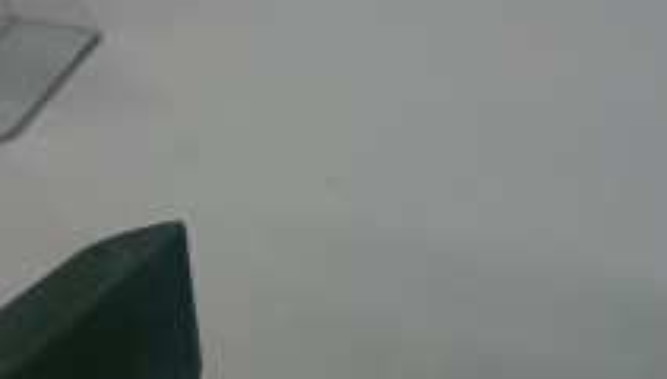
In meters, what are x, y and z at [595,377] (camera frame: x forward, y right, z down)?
(0.149, 0.060, 0.043)

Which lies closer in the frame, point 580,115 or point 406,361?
point 406,361

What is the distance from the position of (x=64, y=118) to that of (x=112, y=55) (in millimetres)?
32

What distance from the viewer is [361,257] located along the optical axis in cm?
18.6

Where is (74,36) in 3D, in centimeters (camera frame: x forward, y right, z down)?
(28.0, -9.4, -5.7)

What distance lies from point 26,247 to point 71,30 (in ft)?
0.332

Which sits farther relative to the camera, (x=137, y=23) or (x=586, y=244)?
(x=137, y=23)

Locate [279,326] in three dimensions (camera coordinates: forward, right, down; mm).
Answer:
(179, -13, 35)

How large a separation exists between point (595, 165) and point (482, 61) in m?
0.057

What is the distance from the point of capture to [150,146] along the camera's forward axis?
23.3 cm

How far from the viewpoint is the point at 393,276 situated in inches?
7.09

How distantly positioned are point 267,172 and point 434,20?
3.21 inches

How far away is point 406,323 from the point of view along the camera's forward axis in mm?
171

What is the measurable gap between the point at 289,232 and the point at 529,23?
0.109m

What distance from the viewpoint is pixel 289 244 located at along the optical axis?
19.5cm

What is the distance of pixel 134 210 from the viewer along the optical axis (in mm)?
217

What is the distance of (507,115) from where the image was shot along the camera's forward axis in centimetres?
20.5

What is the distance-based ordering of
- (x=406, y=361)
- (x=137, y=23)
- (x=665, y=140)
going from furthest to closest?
(x=137, y=23) → (x=665, y=140) → (x=406, y=361)

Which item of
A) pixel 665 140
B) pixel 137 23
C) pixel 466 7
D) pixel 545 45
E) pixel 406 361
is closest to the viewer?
pixel 406 361

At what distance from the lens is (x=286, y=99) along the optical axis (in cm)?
23.2

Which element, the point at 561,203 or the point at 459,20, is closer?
the point at 561,203

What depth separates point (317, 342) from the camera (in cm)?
17.4

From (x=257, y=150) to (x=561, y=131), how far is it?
93 mm
